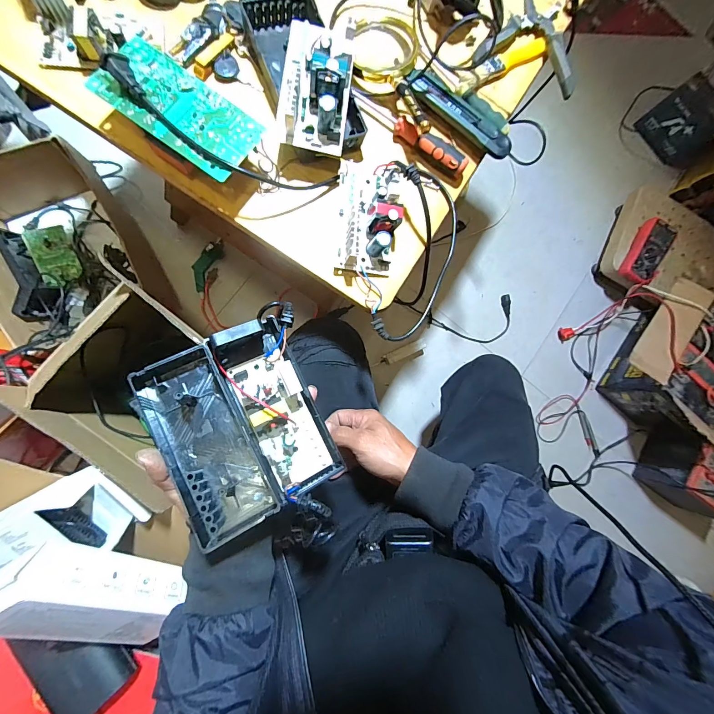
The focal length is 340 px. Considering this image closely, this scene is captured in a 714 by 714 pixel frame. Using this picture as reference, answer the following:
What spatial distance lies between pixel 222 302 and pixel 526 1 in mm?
803

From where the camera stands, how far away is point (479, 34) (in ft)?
1.44

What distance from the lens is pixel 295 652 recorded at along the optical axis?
28.1 cm

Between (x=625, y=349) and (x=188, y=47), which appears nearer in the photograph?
(x=188, y=47)

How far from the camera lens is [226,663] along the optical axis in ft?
0.98

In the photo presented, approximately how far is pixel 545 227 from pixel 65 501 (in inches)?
51.20

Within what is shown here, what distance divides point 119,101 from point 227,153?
0.11 m

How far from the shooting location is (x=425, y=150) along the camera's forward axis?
0.41 meters

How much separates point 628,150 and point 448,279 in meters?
0.78

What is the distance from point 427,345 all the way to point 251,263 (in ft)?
1.76

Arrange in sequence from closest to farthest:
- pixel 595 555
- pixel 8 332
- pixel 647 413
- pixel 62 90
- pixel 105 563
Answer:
pixel 595 555 → pixel 62 90 → pixel 105 563 → pixel 8 332 → pixel 647 413

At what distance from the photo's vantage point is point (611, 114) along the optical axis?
1114 millimetres

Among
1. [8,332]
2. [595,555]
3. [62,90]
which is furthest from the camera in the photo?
[8,332]

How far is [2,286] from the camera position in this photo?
0.69 metres

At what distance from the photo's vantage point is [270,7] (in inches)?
15.10

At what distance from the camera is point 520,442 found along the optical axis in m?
0.57

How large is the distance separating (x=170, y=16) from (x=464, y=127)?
1.178 feet

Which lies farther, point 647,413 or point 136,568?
point 647,413

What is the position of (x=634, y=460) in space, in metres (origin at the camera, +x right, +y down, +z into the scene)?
(0.841, 0.314, 1.034)

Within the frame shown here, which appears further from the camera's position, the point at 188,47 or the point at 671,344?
the point at 671,344

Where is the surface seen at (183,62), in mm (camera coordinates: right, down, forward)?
(-192, -328, 379)

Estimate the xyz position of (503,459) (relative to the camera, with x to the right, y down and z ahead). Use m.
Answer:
(0.231, 0.162, 0.538)

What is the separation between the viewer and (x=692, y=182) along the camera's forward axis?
3.414ft
